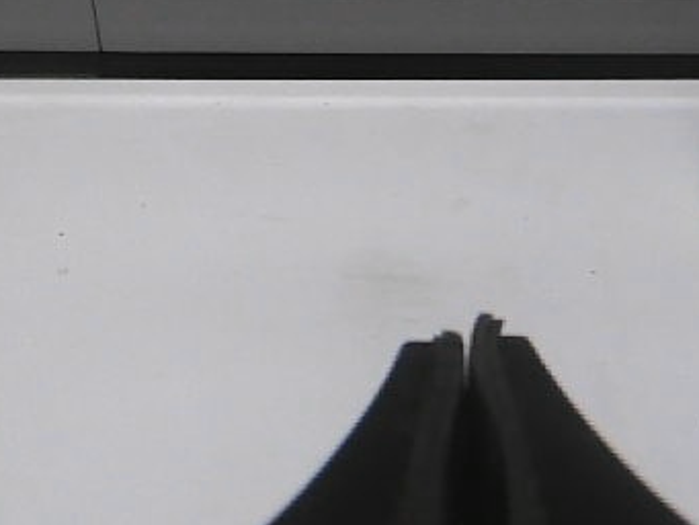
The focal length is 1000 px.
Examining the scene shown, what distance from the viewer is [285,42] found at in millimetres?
481

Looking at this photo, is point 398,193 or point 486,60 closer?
point 398,193

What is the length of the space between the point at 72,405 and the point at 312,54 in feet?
0.676

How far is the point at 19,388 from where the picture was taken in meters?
0.375

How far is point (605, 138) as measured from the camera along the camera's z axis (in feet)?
1.531

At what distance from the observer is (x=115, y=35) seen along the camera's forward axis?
465 millimetres

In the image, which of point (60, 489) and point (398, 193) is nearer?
point (60, 489)

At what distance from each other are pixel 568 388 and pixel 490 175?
0.114m

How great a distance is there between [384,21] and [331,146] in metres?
0.063

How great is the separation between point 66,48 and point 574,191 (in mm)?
240

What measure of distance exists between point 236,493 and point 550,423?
0.265m

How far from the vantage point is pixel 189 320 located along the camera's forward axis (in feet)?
1.294

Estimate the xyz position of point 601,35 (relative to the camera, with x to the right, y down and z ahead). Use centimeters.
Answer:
(12.0, -10.8, 46.6)

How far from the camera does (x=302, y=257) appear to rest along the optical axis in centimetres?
41.5

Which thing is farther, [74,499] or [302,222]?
[302,222]

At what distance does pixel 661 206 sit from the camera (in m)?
0.437

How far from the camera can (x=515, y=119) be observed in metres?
0.474

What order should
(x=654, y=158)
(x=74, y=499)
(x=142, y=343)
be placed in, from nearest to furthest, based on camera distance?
(x=74, y=499), (x=142, y=343), (x=654, y=158)

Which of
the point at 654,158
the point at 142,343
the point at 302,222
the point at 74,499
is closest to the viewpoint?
the point at 74,499

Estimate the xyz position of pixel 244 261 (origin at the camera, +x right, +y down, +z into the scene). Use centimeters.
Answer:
(-4.2, -0.1, 41.3)

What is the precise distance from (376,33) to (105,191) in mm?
141

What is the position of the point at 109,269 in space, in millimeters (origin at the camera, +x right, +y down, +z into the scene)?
(-93, 2, 409)

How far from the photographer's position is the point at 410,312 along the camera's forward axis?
0.398 meters
